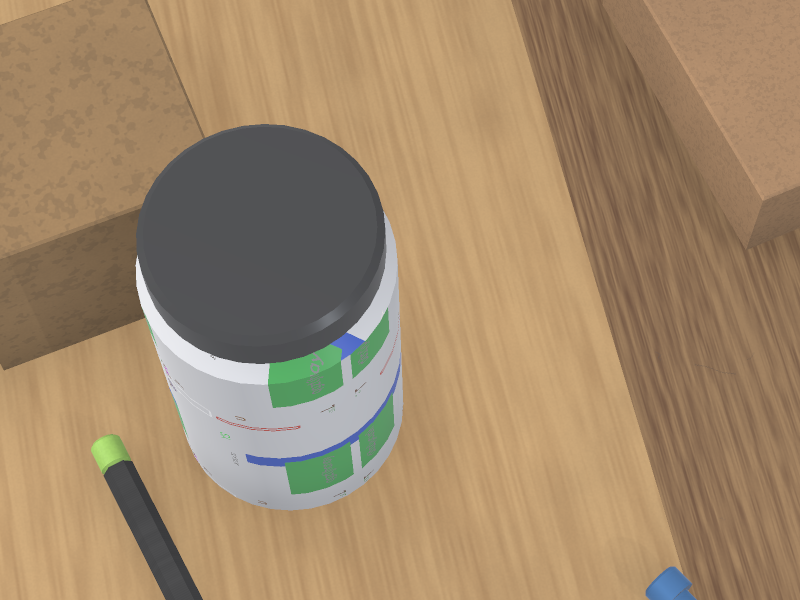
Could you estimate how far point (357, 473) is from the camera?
1.799ft

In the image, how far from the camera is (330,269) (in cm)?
45.8

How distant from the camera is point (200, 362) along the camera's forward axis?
468 millimetres

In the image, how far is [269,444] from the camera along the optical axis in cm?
50.6

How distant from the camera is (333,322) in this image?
0.45 m

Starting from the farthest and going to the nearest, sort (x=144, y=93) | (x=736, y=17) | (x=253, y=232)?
(x=736, y=17) → (x=144, y=93) → (x=253, y=232)

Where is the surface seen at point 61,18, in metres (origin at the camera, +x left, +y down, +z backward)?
(0.102, -0.085, -0.557)

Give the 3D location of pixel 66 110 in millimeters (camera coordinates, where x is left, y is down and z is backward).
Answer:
(98, -56, -543)

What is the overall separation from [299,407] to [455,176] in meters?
0.15

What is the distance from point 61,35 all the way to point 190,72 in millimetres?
82

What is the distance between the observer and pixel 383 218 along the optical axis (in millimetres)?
465

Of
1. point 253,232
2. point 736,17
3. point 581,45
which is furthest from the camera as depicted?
point 581,45

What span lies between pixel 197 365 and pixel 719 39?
0.22m

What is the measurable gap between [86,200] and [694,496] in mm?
204

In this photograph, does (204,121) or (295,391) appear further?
(204,121)

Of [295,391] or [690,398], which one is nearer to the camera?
[295,391]

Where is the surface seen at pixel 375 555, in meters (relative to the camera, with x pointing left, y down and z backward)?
(0.007, 0.077, -0.557)

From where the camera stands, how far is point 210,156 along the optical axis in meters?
0.47

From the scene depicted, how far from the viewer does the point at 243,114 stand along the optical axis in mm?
623

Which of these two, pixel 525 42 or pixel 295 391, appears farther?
pixel 525 42

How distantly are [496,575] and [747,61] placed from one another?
0.18 metres

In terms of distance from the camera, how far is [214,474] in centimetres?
55.3

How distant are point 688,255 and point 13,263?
8.55 inches
